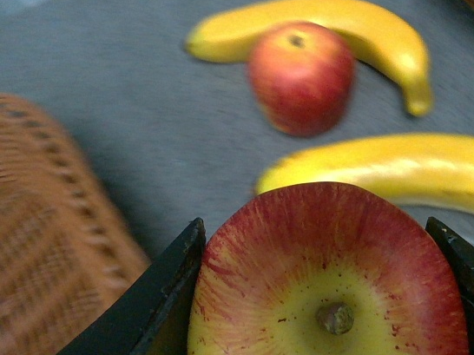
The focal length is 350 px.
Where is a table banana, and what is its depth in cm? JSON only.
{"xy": [380, 38], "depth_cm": 24.2}
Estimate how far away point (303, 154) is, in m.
0.199
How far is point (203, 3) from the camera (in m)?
0.345
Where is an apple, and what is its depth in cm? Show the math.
Pixel: (319, 268)
Edge pixels: (200, 268), (450, 268)
Apparent span = 450 - 200 = 250 px
Physical span ≈ 5.5 cm
Distance from the camera = focal length · physical span / apparent span = 350 · 5.5 / 250 = 7.7 cm
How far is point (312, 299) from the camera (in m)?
0.073
